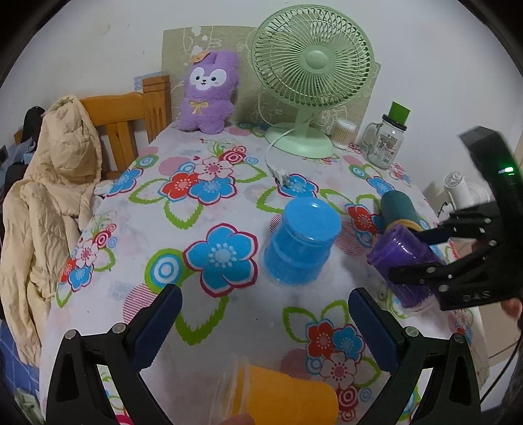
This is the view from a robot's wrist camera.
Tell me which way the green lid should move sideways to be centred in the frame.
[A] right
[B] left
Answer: B
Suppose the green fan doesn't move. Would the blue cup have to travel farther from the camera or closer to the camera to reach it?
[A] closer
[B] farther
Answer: B
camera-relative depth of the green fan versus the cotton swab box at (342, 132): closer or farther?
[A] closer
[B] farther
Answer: A
